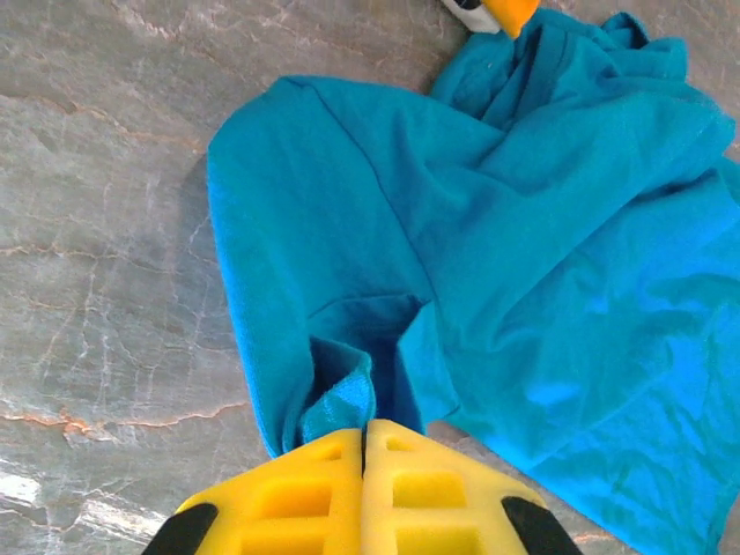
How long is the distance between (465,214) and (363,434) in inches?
6.61

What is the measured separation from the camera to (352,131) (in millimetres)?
216

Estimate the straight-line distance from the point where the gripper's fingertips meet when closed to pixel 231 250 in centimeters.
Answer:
11.1

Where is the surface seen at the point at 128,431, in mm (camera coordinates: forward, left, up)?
(198, 103, -67)

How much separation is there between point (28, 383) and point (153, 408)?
49mm

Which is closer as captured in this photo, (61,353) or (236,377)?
(61,353)

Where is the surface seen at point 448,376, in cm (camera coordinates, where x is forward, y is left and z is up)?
(24.4, -4.5, -5.2)

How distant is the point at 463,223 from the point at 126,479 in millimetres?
197

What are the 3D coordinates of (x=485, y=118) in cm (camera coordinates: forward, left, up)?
(26.2, -7.0, 9.2)

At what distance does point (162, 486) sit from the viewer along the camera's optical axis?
0.205 metres

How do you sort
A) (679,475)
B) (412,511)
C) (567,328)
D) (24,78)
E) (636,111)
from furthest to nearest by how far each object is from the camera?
1. (679,475)
2. (567,328)
3. (636,111)
4. (24,78)
5. (412,511)

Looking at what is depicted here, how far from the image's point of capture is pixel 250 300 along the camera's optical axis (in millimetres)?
173

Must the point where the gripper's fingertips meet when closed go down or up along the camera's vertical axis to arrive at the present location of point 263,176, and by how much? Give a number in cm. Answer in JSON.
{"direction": "up", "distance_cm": 7.9}

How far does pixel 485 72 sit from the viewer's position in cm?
26.1

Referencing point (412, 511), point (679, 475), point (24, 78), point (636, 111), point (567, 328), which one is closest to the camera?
point (412, 511)

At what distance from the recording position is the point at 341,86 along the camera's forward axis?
214 millimetres

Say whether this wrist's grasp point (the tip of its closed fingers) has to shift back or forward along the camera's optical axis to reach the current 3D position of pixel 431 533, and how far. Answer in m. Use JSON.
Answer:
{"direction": "back", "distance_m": 0.035}

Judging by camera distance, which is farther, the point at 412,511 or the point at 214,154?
the point at 214,154

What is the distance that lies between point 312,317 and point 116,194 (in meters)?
0.100

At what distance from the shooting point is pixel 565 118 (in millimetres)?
245

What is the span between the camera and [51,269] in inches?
7.20

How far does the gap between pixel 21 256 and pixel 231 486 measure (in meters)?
0.165

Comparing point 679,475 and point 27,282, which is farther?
point 679,475

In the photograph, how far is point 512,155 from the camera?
9.44 inches

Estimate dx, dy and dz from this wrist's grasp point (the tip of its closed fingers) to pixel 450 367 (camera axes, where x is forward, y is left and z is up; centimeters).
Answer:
(15.8, -4.6, -1.4)

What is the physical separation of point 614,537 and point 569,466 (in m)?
0.098

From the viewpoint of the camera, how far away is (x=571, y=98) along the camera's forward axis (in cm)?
26.0
